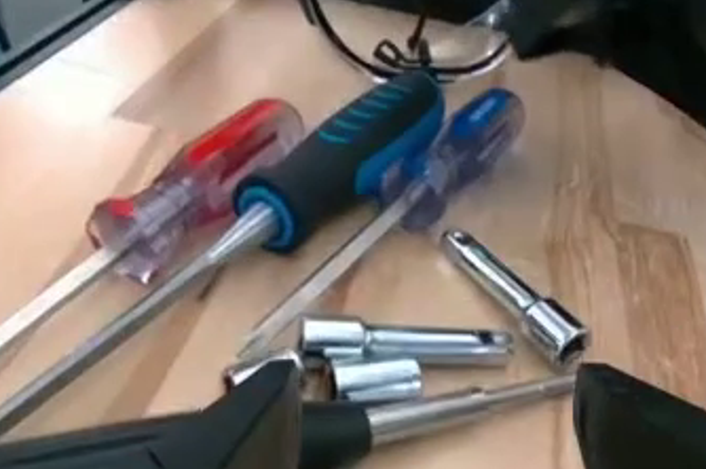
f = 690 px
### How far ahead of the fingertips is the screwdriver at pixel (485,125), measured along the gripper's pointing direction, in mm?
About 211 millimetres, forward only.

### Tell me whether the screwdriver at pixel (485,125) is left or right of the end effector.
Right.

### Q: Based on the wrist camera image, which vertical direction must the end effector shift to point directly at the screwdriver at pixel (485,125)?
The answer is up.

